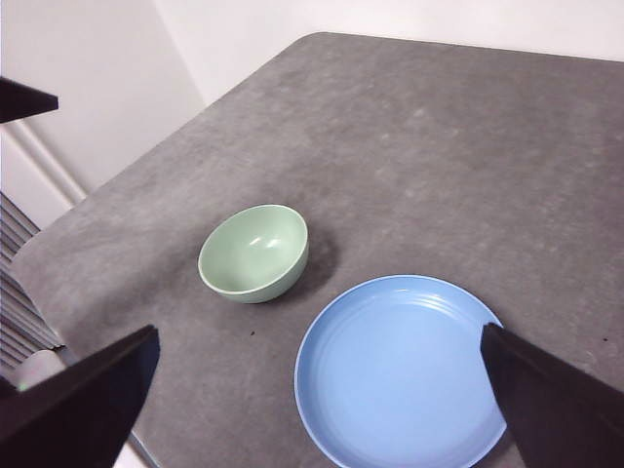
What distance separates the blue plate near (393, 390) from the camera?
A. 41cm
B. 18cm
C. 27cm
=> A
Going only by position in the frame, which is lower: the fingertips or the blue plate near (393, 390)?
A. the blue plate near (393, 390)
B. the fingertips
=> A
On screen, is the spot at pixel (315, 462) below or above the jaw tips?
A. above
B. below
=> B
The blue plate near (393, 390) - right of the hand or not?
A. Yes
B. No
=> A
